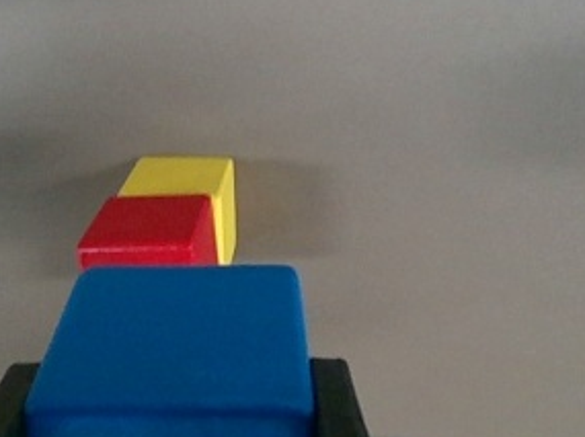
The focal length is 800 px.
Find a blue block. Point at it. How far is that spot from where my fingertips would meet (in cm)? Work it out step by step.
Where the fingertips would meet: at (176, 397), depth ≈ 16.4 cm
Blue block: at (169, 429), depth ≈ 13.1 cm
Ahead = object depth - fingertip depth = 13.1 - 16.4 = -3.3 cm
Right of the fingertips ≈ 0.1 cm
Down from the fingertips ≈ -0.6 cm
Total distance = sqrt(ahead^2 + right^2 + down^2) = sqrt((-3.3)^2 + 0.1^2 + (-0.6)^2) = 3.4 cm
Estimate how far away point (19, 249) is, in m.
0.438
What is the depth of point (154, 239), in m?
0.323
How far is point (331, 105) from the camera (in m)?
0.390
